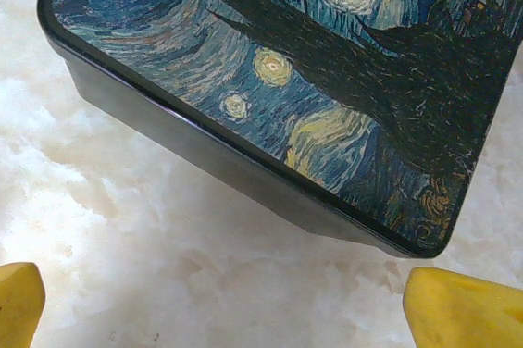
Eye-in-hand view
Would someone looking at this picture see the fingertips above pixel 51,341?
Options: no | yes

yes

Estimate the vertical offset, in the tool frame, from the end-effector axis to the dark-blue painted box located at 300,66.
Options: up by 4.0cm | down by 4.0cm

up by 4.0cm

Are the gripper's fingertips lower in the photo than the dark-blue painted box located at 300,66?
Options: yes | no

yes

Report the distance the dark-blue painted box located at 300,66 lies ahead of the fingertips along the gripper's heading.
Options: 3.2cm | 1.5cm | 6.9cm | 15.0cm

6.9cm

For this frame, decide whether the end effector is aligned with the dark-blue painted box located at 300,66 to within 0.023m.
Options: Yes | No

No

